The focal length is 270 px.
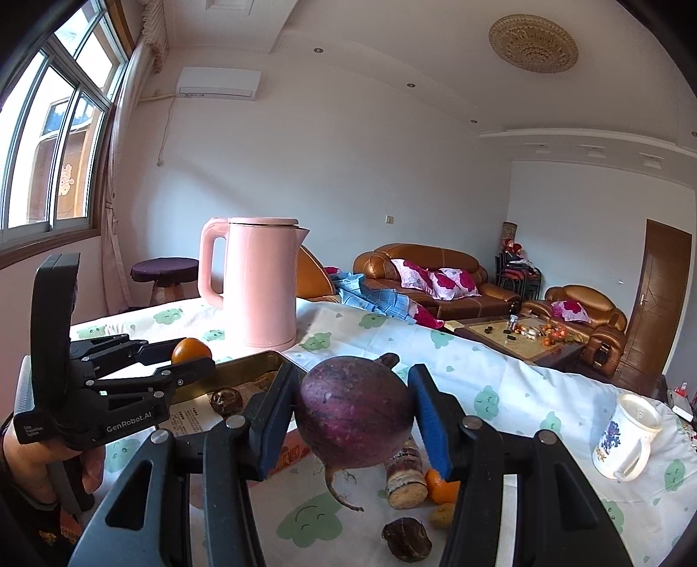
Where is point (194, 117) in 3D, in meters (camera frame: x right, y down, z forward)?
(-1.447, -1.682, 1.720)

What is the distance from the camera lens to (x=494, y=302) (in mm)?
2865

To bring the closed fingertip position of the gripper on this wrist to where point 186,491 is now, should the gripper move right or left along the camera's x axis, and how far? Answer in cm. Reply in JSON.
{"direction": "left", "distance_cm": 5.0}

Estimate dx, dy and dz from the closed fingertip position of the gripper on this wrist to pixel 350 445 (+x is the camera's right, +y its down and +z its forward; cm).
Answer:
(-0.2, 1.5, -4.5)

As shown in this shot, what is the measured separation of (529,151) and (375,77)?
8.866 ft

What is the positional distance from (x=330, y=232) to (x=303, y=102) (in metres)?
1.44

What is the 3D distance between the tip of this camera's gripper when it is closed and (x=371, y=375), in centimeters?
3.5

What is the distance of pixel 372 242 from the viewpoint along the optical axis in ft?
9.68

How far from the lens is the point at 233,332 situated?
43.5 cm

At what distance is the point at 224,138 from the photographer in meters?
1.93

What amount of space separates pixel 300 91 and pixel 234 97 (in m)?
0.69

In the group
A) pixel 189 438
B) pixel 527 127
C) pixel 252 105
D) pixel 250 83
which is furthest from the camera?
pixel 527 127

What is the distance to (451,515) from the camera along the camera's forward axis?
0.525ft

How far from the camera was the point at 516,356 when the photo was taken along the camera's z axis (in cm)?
131.0

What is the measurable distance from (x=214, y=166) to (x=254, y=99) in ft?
2.59

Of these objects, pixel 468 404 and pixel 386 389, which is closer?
pixel 386 389

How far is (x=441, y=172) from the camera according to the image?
122.98 inches

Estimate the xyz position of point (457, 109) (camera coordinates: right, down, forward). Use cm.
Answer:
(141.8, -255.9, 270.4)

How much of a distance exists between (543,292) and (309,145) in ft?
12.75

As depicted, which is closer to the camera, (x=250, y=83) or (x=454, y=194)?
(x=250, y=83)

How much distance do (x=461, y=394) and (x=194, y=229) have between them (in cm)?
246.7

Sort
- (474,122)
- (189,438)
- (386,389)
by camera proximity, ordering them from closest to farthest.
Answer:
(189,438) < (386,389) < (474,122)

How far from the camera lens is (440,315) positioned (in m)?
2.35

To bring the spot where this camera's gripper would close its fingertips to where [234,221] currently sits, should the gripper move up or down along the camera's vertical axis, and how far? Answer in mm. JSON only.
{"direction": "up", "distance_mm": 165}

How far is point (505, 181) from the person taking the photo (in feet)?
12.44

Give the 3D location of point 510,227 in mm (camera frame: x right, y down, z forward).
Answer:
(2735, -1262, 3899)
